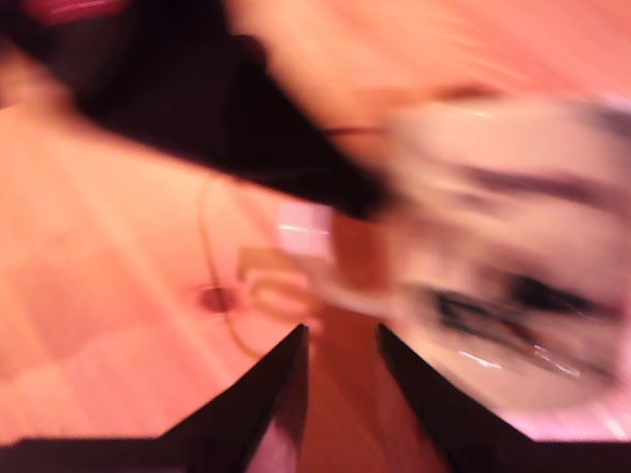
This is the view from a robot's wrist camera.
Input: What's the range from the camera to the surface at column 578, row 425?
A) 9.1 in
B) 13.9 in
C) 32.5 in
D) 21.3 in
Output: A
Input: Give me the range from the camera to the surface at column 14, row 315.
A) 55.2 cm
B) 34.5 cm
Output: B
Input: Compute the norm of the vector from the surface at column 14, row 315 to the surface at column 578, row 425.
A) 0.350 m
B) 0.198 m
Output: A
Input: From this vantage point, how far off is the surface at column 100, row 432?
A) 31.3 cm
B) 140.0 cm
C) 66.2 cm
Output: A
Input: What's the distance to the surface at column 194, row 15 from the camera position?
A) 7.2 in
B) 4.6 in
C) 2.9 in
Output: B
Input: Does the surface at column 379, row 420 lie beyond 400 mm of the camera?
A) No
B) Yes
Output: A
